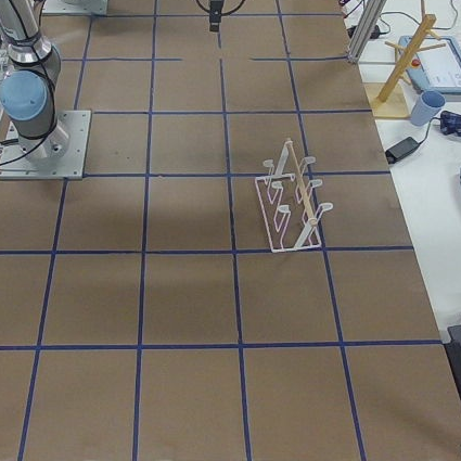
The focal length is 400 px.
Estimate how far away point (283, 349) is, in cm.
93.7
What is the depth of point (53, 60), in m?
1.113
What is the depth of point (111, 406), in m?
0.886
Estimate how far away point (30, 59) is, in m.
1.062
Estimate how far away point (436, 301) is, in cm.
106.3
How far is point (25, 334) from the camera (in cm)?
95.6
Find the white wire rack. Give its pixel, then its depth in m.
(292, 216), 1.110 m
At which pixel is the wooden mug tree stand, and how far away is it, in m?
(384, 100), 1.395 m
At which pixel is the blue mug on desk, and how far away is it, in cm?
(429, 104), 129.7 cm
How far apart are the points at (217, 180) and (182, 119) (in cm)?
25.1
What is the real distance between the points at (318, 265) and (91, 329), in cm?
59.2
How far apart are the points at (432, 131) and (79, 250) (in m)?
1.202
